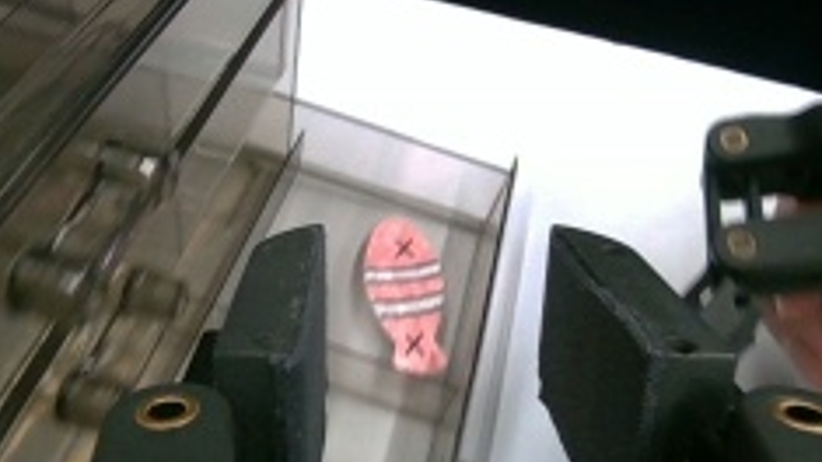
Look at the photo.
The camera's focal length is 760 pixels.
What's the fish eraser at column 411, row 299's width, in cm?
2.3
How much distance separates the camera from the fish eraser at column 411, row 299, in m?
0.222
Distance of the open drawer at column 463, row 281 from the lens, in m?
0.232
